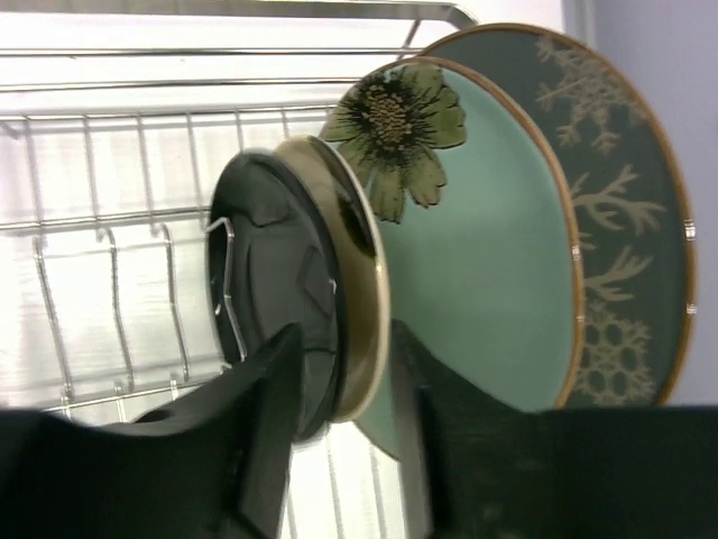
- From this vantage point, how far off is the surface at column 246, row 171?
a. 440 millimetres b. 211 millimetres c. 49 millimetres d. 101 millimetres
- b
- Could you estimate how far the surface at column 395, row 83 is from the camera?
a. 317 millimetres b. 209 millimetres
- b
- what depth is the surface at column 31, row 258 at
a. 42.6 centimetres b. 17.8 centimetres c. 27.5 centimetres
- c
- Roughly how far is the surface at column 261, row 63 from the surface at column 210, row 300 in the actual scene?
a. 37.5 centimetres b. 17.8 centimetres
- b
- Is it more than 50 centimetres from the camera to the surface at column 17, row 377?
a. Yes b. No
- b
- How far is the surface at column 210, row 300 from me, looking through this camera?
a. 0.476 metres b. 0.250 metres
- b
